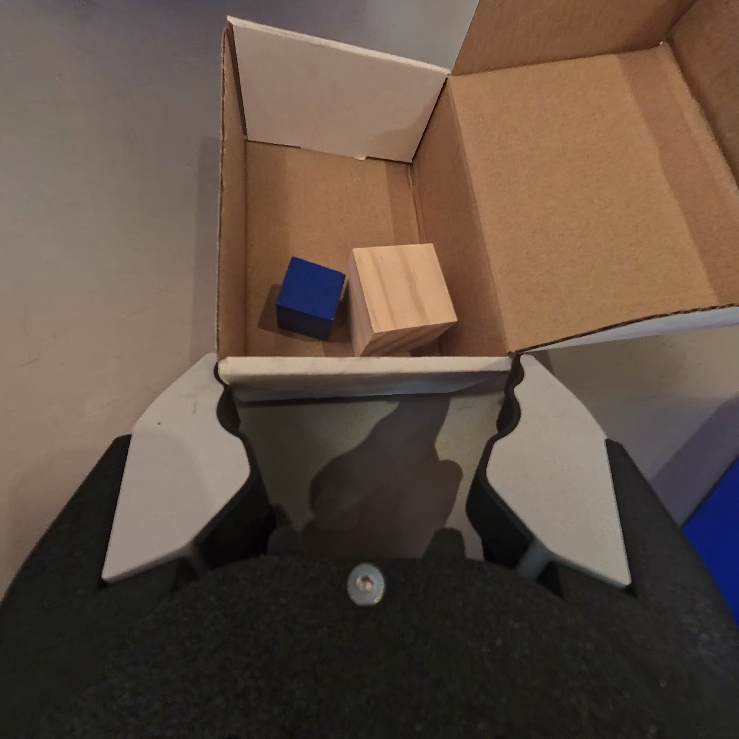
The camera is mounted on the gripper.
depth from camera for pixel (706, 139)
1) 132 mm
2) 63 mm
1)
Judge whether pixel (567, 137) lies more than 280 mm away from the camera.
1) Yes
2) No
2)
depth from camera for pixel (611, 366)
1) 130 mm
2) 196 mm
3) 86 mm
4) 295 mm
2)
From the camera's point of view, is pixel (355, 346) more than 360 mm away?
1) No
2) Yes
1)
